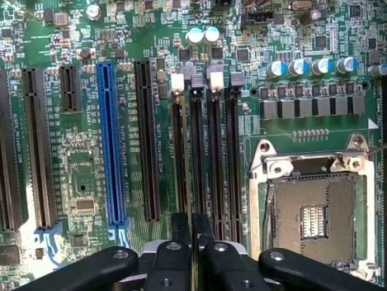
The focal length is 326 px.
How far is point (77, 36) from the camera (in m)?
0.184
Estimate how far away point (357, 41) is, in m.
0.188
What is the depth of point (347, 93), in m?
0.190
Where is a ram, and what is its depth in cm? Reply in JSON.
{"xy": [189, 193], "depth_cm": 19.0}
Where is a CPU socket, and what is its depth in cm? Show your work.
Pixel: (309, 212)
Edge pixels: (250, 211), (375, 206)
Apparent size = √((375 − 250)² + (211 − 206)²) = 125 px
Actual size ≈ 7.7 cm
Distance = focal length × actual size ÷ apparent size = 326 × 7.7 ÷ 125 = 20.1 cm
